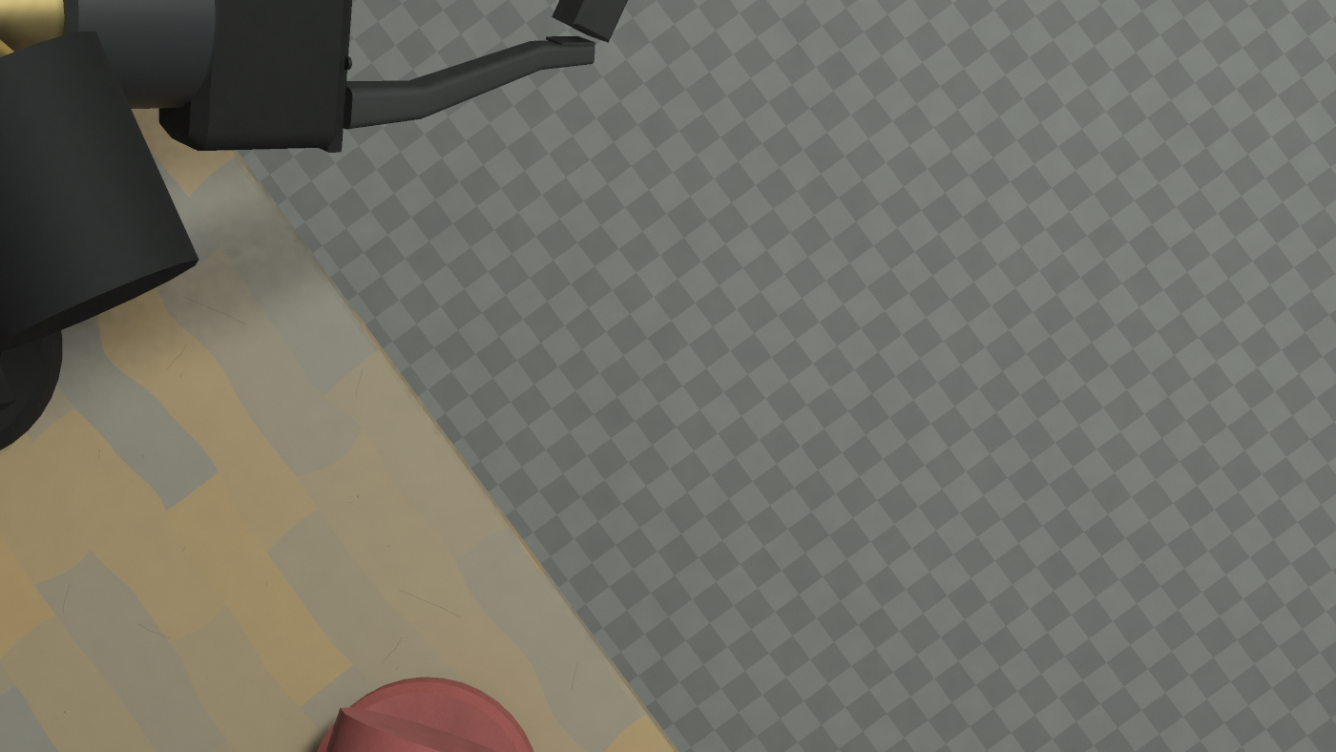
From where the picture was taken, point (x=533, y=50) is about 1.4 m away.
Point (x=598, y=628) lies at roughly 2.5 m from the camera.
When point (x=1206, y=483) and point (x=10, y=191) are compared by distance to the camera, the closer is point (x=10, y=191).
